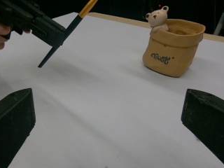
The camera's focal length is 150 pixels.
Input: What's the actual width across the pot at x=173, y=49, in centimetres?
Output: 7.3 centimetres.
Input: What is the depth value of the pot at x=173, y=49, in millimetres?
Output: 234 millimetres.
